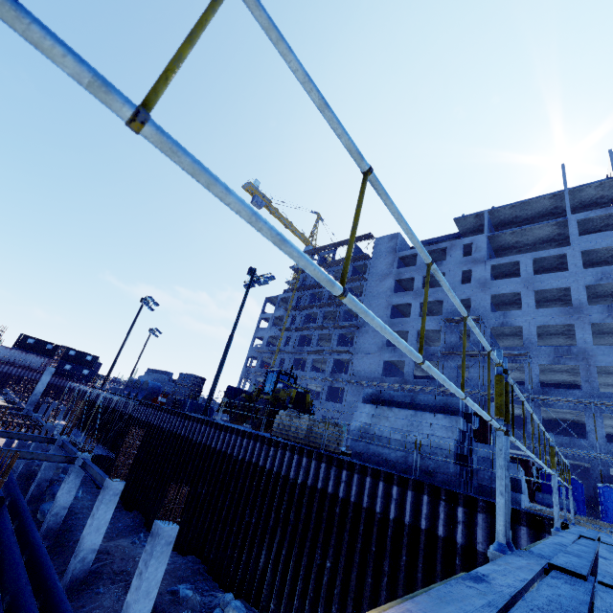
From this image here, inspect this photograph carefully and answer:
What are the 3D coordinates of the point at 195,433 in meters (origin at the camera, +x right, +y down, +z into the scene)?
(-6.55, 7.52, 18.16)

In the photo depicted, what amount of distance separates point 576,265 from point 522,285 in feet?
15.6

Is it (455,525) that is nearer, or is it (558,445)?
(455,525)

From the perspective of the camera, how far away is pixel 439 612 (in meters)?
0.88

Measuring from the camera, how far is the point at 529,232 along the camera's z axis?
119ft

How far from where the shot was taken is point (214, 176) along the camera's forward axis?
1.96 feet

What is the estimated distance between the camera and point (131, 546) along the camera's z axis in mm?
14984

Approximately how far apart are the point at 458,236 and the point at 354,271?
16.4 m

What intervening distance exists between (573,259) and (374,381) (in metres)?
24.6

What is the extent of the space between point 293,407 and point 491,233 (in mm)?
34528

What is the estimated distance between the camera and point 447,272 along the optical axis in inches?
1549

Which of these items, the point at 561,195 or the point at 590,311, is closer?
the point at 590,311

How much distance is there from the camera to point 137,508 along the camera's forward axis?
18547 mm

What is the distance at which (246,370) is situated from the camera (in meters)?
56.4

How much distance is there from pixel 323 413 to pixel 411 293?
66.1 feet

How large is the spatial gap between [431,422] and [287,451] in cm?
624

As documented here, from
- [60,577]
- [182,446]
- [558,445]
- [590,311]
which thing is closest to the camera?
[60,577]

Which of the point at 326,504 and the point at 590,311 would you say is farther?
the point at 590,311

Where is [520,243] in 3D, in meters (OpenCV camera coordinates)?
(26.67, -7.82, 38.19)

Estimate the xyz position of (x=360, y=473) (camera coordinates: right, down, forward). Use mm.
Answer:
(1960, 6054, 11102)

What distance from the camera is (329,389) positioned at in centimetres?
4400

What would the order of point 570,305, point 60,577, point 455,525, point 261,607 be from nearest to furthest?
point 455,525
point 261,607
point 60,577
point 570,305

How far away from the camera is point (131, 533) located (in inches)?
655
